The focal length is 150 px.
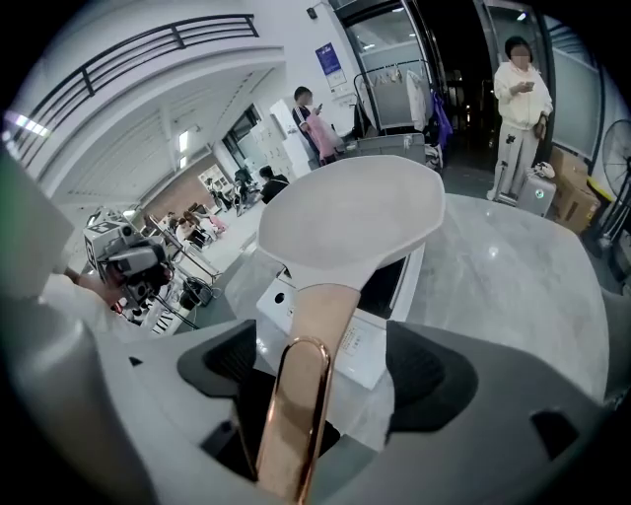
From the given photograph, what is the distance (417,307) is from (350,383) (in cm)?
18.2

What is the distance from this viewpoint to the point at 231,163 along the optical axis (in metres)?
4.932

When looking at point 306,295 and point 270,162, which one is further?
point 270,162

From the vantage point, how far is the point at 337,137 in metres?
1.705

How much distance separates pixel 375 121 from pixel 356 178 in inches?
99.58

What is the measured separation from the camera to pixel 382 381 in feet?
0.612

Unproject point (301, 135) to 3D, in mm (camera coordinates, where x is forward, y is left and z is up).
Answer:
(2188, 310, 2010)

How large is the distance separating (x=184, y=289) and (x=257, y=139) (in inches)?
126.00

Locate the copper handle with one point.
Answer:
(295, 415)

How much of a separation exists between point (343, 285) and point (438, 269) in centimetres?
28.3

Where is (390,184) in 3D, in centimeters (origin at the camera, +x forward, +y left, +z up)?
(26.5, -14.2, 13.3)

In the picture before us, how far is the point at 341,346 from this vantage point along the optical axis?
0.594ft

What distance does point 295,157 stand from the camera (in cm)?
253.7

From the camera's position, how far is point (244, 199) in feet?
15.223

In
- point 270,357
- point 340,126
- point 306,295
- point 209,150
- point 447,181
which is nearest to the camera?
point 306,295

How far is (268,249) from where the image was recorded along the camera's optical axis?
21.6 cm

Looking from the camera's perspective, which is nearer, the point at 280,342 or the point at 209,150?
the point at 280,342

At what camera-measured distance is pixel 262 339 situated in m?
0.314
